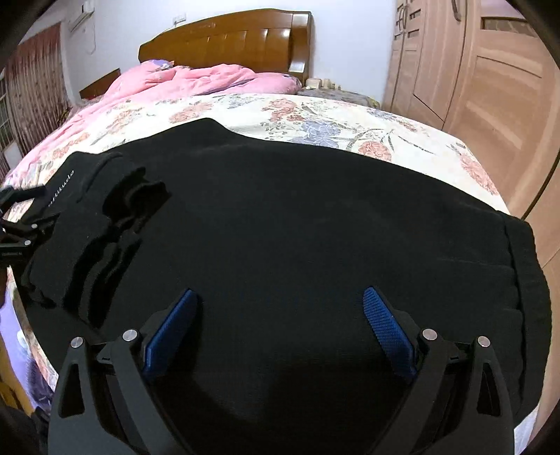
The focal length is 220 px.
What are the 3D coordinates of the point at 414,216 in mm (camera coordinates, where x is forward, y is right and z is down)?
(146, 104, -11)

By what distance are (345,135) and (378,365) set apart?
0.273 meters

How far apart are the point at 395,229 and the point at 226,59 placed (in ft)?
6.037

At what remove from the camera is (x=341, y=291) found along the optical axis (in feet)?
0.374

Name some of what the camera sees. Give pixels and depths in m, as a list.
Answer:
- black knit pants [298, 216]: 0.149 m
- floral-sheeted bed [315, 119]: 0.303 m

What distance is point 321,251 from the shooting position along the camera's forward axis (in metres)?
0.130

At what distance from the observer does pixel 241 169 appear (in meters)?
0.180

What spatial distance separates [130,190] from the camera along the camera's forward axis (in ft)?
0.454

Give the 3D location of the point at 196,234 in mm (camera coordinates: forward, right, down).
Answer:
(140, -59, 2)

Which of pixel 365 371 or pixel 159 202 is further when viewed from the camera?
pixel 159 202

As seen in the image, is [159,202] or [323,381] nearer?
[323,381]

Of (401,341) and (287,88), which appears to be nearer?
(401,341)

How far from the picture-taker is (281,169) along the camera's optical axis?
177mm

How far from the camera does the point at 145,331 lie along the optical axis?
6.8cm

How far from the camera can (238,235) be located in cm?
14.0

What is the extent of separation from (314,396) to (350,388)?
0.018m

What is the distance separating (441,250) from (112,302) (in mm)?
235

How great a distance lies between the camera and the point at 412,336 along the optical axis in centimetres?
6.6
